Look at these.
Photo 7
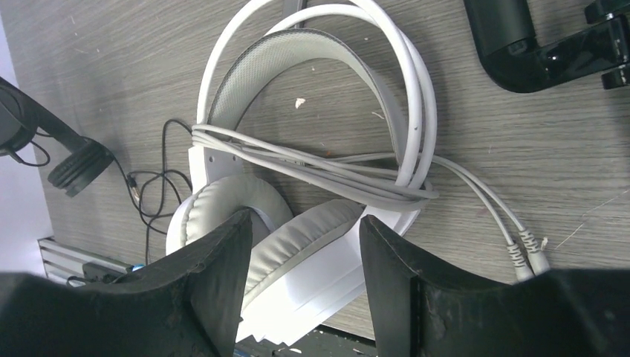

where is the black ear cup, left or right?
Left
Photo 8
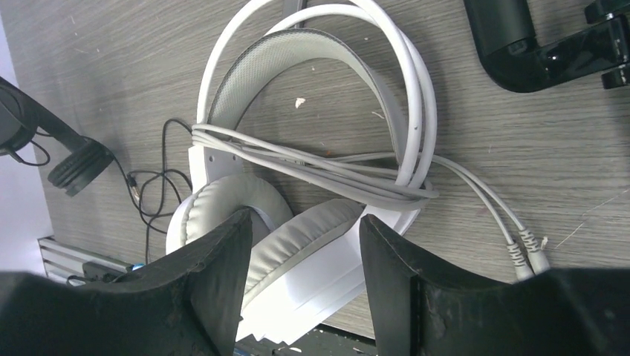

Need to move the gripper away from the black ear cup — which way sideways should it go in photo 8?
Right
